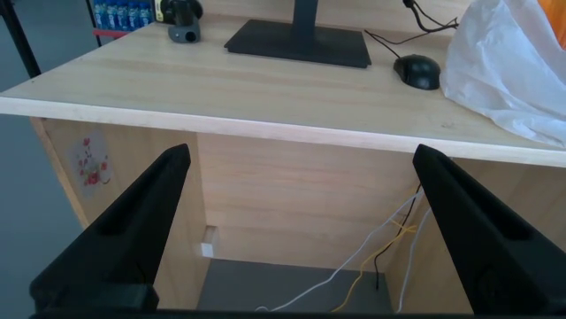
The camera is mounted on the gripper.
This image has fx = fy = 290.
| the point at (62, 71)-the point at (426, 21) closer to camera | point at (62, 71) |
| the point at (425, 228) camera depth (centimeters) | 87 |
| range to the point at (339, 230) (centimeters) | 101 |
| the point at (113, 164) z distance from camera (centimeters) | 47 |
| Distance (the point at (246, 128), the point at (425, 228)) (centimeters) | 79 |
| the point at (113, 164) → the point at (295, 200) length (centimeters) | 58 |
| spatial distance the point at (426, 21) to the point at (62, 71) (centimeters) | 64 |
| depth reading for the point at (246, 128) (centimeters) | 29 |
